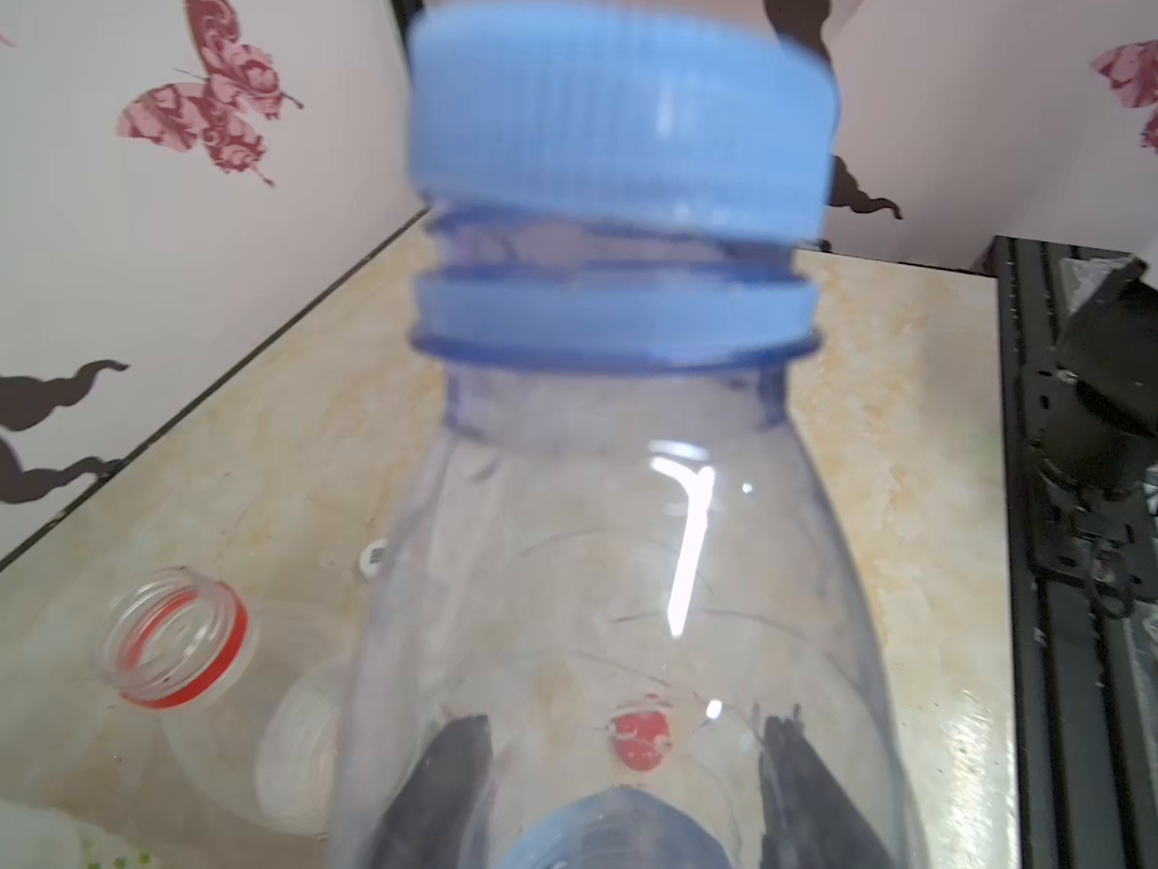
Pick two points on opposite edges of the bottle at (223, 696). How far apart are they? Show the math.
Physical size ≈ 7.0 cm
Edge pixels: (95, 656), (337, 733)
Apparent size = √((337 - 95)² + (733 - 656)²) = 254 px
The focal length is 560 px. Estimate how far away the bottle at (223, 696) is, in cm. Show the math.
Depth = focal length × physical size / apparent size = 560 × 7.0 / 254 = 15.4 cm
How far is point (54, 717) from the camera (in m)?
0.357
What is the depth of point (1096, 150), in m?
0.547
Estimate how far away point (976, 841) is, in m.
0.282
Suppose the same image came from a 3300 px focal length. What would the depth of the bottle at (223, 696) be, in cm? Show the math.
Depth = focal length × physical size / apparent size = 3300 × 7.0 / 254 = 90.9 cm
